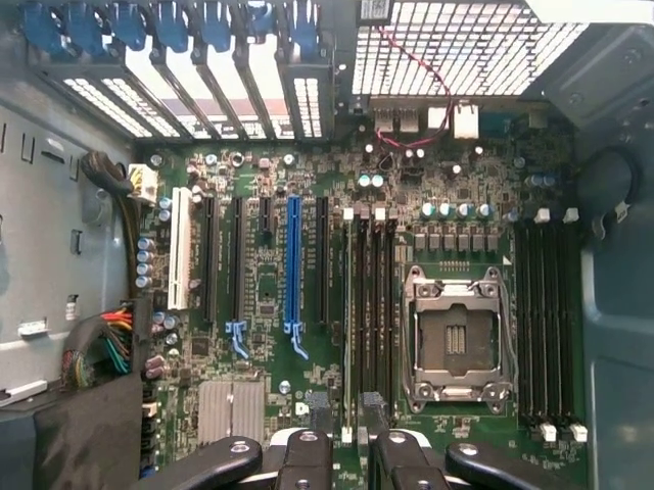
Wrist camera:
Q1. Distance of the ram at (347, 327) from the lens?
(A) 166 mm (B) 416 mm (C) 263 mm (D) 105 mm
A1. (C) 263 mm

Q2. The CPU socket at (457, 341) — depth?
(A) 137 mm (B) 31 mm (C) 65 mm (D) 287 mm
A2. (D) 287 mm

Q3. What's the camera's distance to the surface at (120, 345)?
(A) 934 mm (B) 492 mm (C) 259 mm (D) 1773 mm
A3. (C) 259 mm

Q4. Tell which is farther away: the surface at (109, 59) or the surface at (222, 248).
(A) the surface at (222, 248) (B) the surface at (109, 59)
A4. (A) the surface at (222, 248)

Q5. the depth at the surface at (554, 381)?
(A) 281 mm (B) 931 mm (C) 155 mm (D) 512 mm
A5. (A) 281 mm

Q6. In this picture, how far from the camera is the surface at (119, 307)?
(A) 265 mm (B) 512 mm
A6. (A) 265 mm

